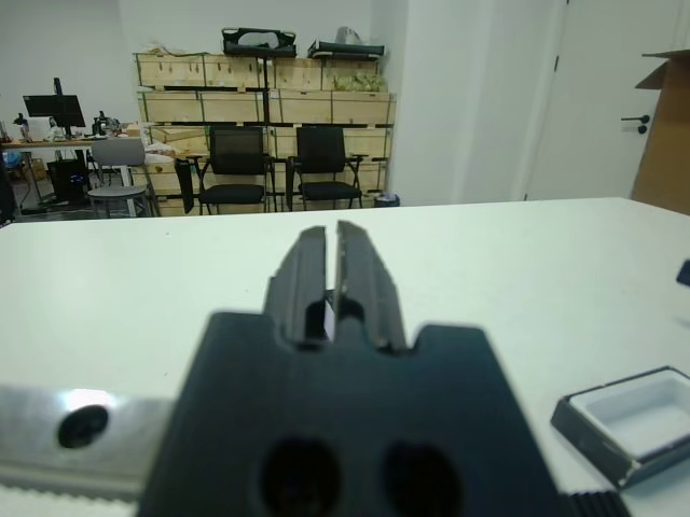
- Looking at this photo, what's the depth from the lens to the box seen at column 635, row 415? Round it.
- 20 cm
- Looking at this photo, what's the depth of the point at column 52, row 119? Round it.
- 290 cm
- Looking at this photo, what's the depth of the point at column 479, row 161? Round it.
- 256 cm
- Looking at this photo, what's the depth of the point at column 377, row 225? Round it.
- 56 cm
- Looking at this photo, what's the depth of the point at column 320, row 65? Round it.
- 262 cm
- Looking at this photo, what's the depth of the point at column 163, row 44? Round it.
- 257 cm
